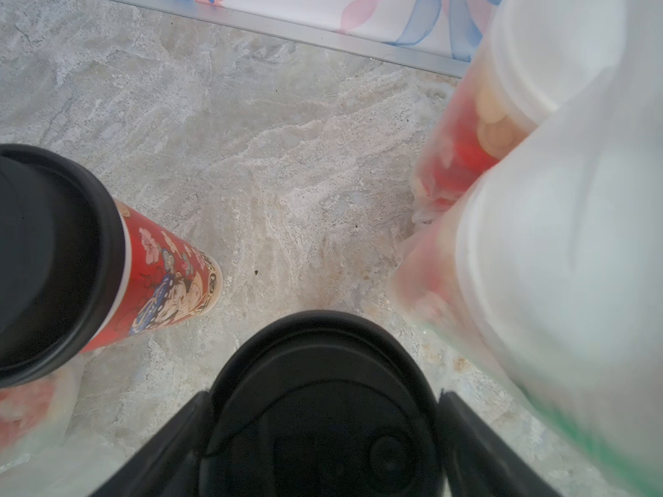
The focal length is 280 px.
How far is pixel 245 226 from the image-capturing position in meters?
0.28

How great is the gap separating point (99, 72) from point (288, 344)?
0.39 meters

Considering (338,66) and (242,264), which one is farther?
(338,66)

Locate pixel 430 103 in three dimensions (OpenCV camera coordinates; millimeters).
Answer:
(111, -151, 311)

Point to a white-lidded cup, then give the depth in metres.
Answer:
(575,258), 0.074 metres

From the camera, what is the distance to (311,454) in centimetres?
8.6

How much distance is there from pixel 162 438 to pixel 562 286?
4.57 inches

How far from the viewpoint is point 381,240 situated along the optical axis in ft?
0.94

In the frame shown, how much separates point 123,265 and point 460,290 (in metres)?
0.14

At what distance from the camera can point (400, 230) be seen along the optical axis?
28.8 cm

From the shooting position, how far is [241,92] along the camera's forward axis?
0.31 metres

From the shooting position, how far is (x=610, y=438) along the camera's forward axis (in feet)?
0.25

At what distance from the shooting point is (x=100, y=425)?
0.25 meters

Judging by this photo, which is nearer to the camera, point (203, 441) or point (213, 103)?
point (203, 441)

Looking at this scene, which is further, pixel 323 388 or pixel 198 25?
pixel 198 25

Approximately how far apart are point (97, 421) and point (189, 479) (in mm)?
259

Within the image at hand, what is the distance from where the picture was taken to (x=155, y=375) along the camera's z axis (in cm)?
26.0

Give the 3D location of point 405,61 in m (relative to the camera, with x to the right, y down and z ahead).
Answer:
(0.086, -0.202, 0.321)
